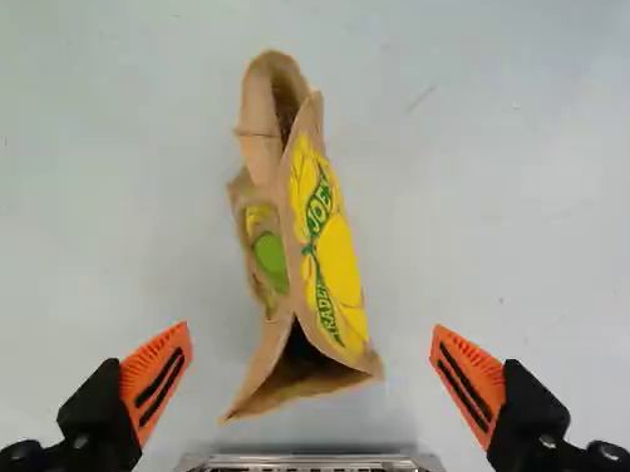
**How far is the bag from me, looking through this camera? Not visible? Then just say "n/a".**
0.489 m

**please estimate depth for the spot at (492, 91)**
0.668 m

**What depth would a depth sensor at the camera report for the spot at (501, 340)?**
0.666 m

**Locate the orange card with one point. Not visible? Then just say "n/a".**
n/a

